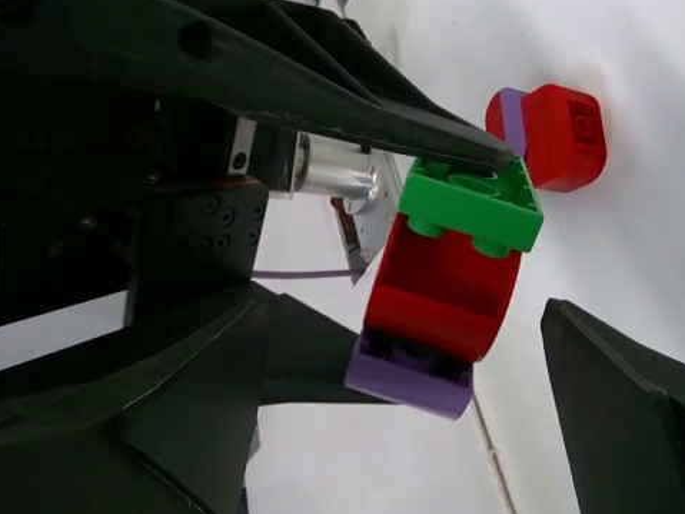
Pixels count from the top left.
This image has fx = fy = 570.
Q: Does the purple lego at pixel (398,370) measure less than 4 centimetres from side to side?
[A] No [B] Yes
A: B
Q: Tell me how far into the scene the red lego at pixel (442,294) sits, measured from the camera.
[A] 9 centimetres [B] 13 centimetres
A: B
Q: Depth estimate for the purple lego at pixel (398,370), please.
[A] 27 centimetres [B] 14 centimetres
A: B
